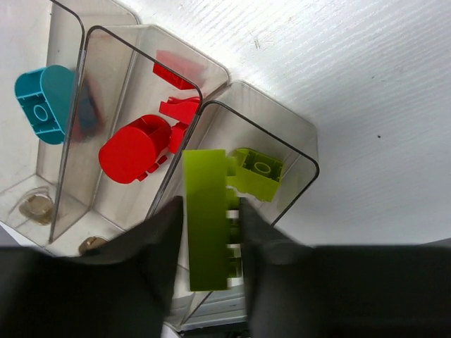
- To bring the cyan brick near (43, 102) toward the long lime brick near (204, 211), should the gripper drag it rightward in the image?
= yes
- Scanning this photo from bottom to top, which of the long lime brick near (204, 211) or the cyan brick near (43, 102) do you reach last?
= the cyan brick
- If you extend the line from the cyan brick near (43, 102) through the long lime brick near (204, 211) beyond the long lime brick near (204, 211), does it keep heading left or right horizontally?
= right
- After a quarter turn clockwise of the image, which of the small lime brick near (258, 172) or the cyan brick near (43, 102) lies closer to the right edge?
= the cyan brick
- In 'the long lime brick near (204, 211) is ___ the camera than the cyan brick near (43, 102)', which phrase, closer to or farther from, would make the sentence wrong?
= farther from
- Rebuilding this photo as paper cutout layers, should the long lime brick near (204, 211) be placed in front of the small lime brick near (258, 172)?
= yes
